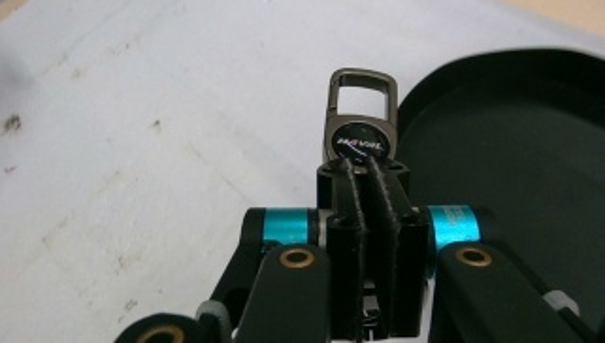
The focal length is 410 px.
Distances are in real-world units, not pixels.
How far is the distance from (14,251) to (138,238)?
4.10 inches

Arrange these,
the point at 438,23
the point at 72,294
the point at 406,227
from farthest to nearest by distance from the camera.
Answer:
1. the point at 438,23
2. the point at 72,294
3. the point at 406,227

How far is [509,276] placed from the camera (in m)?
0.064

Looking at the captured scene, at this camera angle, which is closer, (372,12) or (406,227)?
(406,227)

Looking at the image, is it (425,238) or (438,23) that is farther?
(438,23)

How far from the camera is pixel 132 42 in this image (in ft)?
1.315

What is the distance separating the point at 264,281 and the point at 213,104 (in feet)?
0.932

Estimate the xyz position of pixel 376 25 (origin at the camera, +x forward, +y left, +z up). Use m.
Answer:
(0.333, -0.060, 0.119)

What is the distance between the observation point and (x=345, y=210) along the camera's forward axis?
0.281 feet

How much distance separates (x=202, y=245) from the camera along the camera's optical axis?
27.1 cm

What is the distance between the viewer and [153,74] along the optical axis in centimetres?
36.9

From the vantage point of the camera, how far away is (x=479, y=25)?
30.8 centimetres

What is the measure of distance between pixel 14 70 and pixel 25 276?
0.247 m

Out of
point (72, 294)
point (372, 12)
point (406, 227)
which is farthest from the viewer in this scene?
point (372, 12)

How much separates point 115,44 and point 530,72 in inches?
14.42

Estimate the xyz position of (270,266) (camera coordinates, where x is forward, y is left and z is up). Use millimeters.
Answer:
(69, 5, -16)

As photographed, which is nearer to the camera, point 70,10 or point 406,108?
point 406,108

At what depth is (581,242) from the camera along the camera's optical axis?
21.4 centimetres

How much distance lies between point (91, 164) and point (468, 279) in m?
0.334

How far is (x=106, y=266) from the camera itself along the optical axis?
281mm

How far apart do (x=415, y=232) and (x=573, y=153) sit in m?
0.215

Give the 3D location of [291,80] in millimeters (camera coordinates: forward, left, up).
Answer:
(326, 9, 72)

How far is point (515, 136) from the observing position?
0.831 ft
